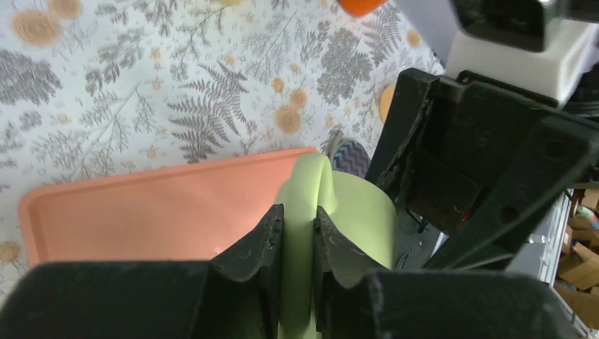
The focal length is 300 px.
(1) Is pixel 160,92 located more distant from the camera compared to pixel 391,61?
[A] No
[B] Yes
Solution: [A] No
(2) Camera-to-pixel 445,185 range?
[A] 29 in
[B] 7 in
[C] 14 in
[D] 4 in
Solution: [B] 7 in
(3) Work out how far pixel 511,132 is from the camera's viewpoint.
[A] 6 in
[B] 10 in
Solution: [A] 6 in
